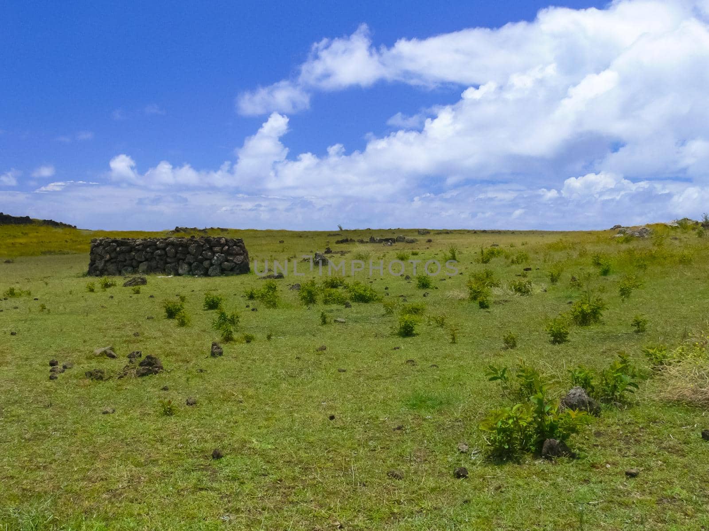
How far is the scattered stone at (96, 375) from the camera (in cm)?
793.0
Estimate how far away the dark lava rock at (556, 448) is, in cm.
466.8
